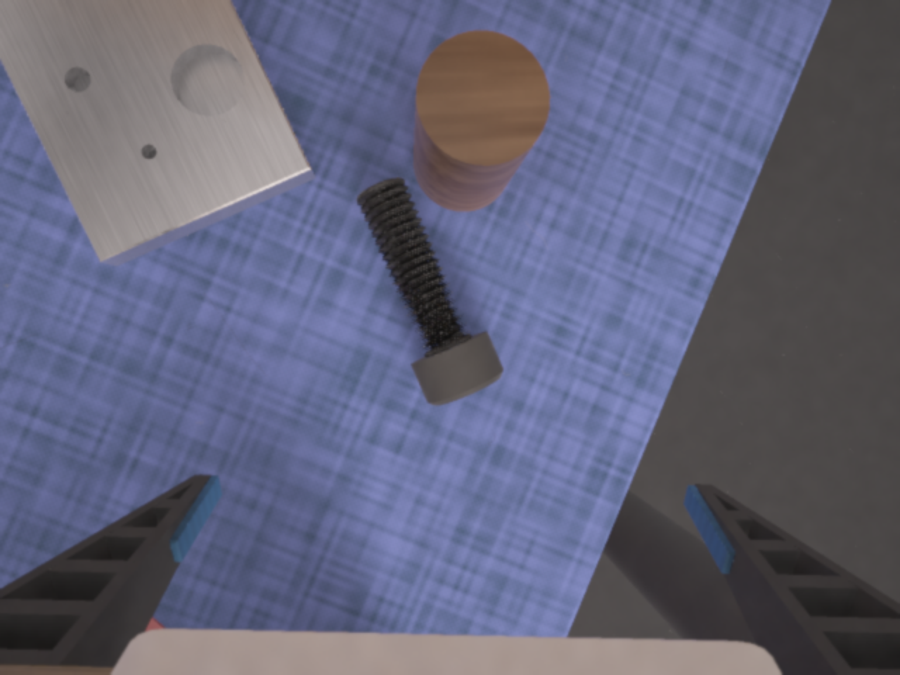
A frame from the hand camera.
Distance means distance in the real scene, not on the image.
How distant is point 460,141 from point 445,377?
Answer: 6.1 cm
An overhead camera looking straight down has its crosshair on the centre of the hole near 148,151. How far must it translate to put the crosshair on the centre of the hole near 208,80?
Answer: 2.7 cm
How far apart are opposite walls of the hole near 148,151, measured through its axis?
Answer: 0.4 cm
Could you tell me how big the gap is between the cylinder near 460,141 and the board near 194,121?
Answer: 3.1 cm
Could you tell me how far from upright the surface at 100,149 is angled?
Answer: 90 deg
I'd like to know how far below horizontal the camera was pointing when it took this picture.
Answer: 85 deg
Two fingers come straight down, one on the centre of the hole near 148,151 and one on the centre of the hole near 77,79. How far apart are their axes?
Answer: 2.8 cm
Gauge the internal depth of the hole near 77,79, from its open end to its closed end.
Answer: 0.5 cm
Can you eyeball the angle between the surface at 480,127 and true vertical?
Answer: 90 deg
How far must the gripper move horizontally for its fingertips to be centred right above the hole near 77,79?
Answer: 14.9 cm
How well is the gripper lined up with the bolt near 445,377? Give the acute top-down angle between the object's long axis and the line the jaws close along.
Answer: 65 deg
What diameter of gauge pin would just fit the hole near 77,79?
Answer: 0.7 cm
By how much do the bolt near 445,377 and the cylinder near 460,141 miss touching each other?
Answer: 0.5 cm
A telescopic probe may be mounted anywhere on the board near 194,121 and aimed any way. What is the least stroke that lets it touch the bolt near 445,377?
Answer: 1.7 cm
